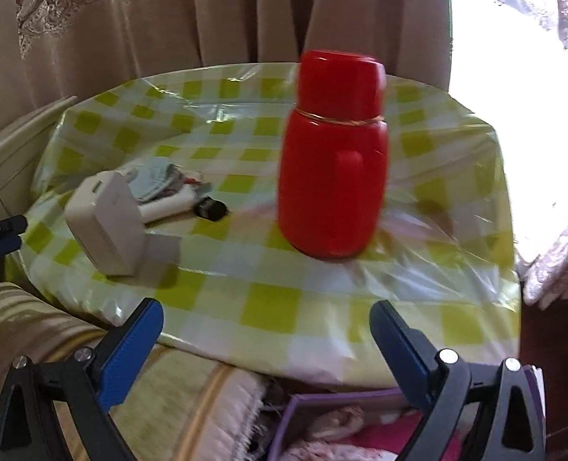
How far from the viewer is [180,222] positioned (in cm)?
36.7

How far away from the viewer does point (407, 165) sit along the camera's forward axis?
41.1cm

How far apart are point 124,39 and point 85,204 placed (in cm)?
68.8

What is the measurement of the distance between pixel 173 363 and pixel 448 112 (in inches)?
22.63

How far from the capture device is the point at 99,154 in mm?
473

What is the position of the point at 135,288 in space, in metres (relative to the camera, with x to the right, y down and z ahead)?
(-0.182, 0.073, 0.279)

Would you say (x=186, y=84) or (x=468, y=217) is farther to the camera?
(x=186, y=84)

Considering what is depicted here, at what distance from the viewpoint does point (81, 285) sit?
0.28m

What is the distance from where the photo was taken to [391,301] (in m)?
0.27

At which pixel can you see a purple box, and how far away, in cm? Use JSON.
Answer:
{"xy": [331, 401], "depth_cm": 19.5}

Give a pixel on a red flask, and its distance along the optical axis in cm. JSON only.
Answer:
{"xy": [333, 153], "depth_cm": 23.0}

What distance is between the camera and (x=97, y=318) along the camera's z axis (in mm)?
254

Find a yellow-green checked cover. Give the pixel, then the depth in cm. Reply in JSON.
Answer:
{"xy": [263, 301], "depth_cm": 27.6}

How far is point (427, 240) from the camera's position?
1.113ft

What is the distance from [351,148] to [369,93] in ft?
0.19

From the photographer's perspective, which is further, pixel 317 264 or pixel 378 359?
pixel 317 264

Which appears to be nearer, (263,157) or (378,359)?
(378,359)

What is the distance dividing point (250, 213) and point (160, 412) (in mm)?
291

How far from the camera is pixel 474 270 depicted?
0.29 meters

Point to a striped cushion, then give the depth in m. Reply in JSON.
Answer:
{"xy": [161, 403], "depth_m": 0.150}

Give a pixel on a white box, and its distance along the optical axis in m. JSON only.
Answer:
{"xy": [106, 225], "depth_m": 0.234}

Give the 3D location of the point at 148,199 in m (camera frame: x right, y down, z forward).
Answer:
(-0.203, -0.047, 0.354)
